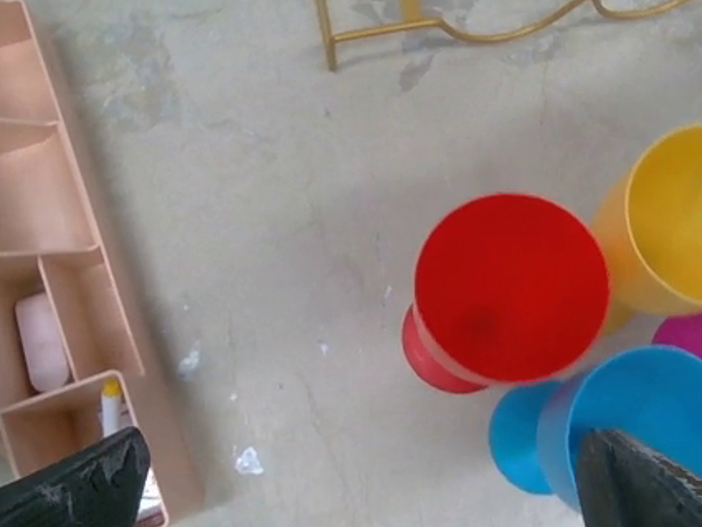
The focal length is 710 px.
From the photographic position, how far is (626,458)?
12.5 centimetres

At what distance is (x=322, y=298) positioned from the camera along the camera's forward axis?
0.46 metres

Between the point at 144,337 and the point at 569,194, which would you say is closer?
the point at 144,337

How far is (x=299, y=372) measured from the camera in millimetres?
452

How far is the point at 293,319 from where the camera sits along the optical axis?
45.9 centimetres

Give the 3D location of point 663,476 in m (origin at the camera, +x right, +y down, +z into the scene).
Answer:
(0.051, 0.035, 0.110)

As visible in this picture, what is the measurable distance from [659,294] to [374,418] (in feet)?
0.67

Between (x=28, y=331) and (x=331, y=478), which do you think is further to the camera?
(x=331, y=478)

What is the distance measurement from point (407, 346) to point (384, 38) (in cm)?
21.2

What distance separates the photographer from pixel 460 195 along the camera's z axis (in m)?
0.47

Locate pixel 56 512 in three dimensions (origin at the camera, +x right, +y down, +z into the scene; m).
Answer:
(-0.045, 0.039, 0.111)

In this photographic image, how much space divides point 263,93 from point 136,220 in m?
0.12

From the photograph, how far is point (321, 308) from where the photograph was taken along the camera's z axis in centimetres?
46.0

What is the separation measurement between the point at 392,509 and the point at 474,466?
0.193 ft

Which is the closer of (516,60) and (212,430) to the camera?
(212,430)

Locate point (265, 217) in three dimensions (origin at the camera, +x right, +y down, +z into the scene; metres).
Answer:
(-0.055, -0.029, 0.473)

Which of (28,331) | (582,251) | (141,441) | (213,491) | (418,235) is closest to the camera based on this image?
(141,441)

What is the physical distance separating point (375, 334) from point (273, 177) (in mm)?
123

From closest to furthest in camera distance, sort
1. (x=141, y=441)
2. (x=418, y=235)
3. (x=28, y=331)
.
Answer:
1. (x=141, y=441)
2. (x=28, y=331)
3. (x=418, y=235)

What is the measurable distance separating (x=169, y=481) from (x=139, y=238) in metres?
0.17

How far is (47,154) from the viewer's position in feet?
1.49

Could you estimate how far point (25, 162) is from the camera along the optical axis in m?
0.45

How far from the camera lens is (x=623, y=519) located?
0.12 m
